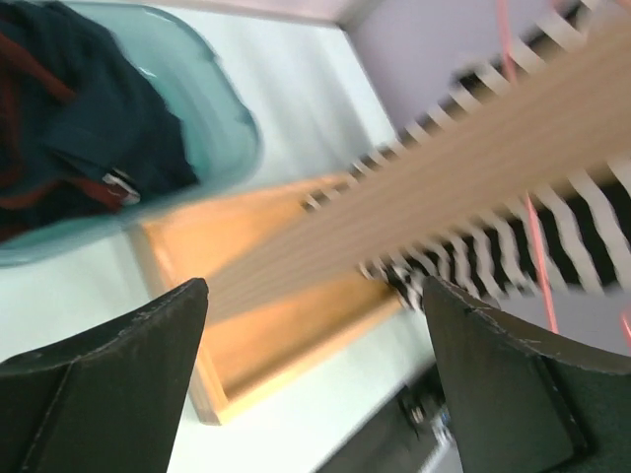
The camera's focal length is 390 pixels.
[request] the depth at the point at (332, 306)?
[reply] 587 millimetres
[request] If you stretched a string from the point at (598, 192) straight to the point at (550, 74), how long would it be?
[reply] 357 millimetres
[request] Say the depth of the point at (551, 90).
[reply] 150 millimetres
